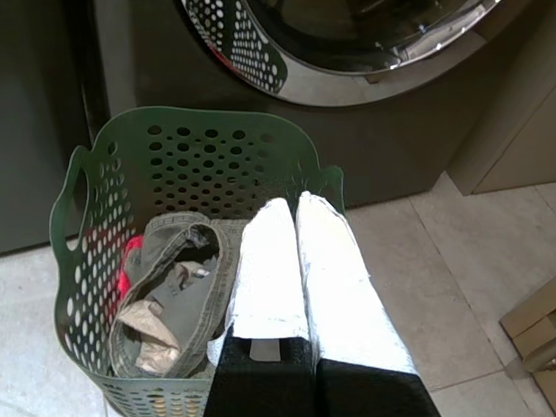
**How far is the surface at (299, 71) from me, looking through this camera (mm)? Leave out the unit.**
661

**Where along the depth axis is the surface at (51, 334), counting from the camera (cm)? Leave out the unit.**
72.7

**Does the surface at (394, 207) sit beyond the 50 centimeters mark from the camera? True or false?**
true

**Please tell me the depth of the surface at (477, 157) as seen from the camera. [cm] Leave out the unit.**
102.5

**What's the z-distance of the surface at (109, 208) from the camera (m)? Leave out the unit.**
0.649

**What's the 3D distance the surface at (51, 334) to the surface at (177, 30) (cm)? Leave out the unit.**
49.8

